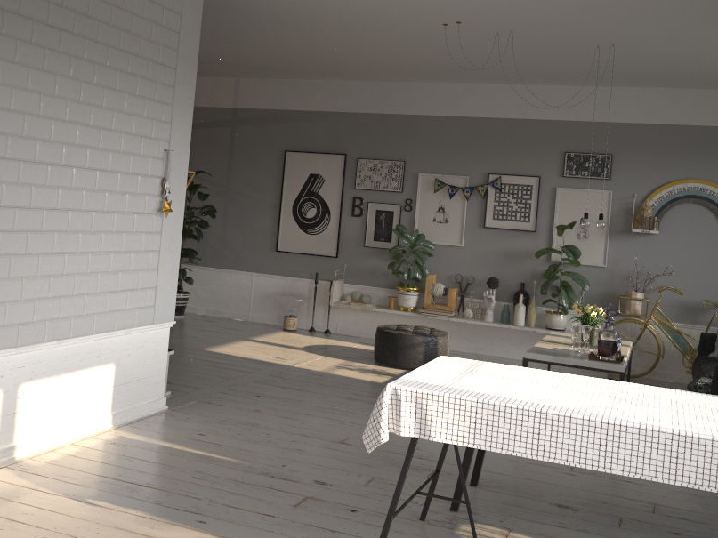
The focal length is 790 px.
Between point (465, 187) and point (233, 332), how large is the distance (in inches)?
120

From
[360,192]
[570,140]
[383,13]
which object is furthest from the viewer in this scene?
[360,192]

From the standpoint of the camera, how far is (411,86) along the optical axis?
29.4 ft

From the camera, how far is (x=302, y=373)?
702cm

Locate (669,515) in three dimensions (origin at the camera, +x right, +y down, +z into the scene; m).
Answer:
(1.62, 1.28, 4.21)

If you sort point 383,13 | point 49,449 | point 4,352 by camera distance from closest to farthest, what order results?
point 4,352, point 49,449, point 383,13

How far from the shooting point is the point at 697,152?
788cm

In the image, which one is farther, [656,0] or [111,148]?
[656,0]

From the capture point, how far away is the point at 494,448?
2957 millimetres

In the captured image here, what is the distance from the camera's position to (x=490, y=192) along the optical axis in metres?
8.64

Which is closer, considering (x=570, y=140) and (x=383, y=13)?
(x=383, y=13)

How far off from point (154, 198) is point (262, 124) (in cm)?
480

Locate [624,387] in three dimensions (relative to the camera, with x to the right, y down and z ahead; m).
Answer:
(1.15, 0.51, 3.43)

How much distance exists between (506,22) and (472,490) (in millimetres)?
3490

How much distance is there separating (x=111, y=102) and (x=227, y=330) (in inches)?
185

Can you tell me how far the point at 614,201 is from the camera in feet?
26.9

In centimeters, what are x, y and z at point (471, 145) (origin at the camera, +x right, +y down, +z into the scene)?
(127, -139, 872)

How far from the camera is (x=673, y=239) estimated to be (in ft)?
26.2

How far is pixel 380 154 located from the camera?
9126mm

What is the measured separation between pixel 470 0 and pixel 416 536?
357 centimetres

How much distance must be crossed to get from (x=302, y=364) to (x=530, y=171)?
10.7 ft

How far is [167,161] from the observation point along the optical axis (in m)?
5.10

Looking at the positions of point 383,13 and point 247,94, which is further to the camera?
point 247,94
